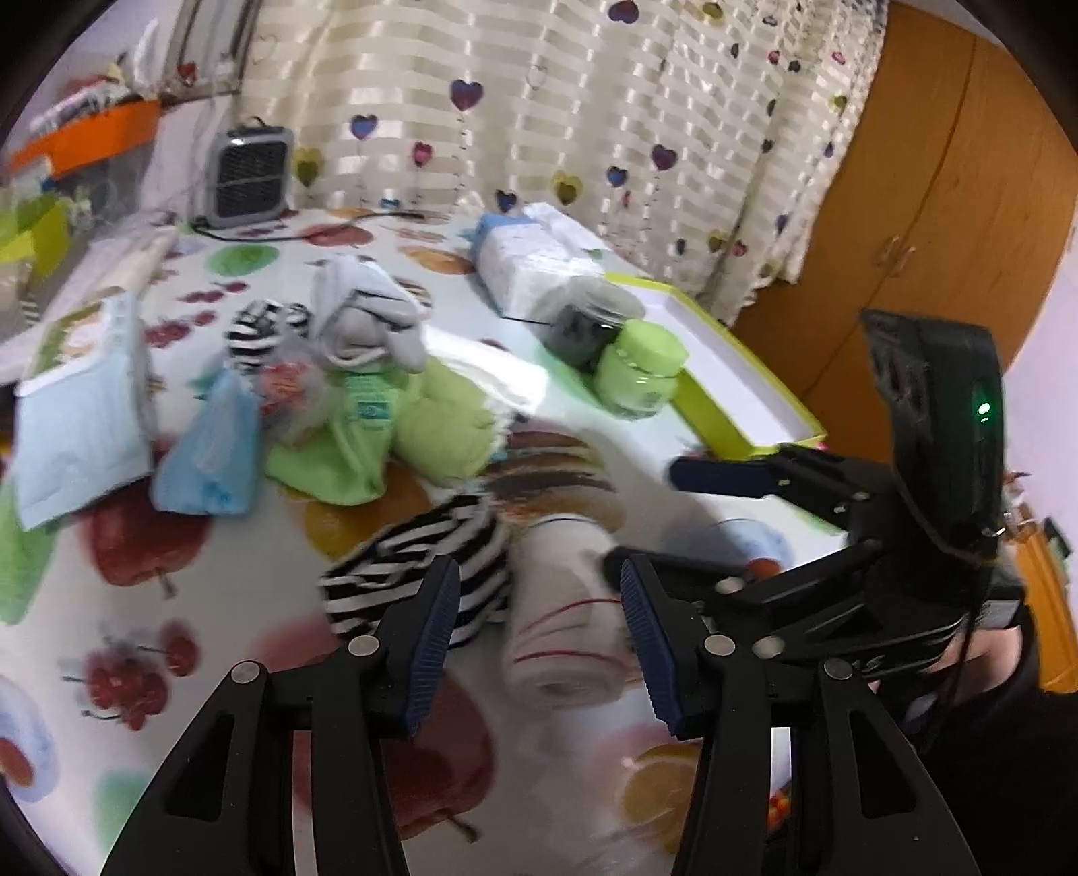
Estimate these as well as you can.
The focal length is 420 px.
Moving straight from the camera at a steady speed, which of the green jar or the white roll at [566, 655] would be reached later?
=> The green jar.
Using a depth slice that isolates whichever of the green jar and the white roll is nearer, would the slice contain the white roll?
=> Yes.
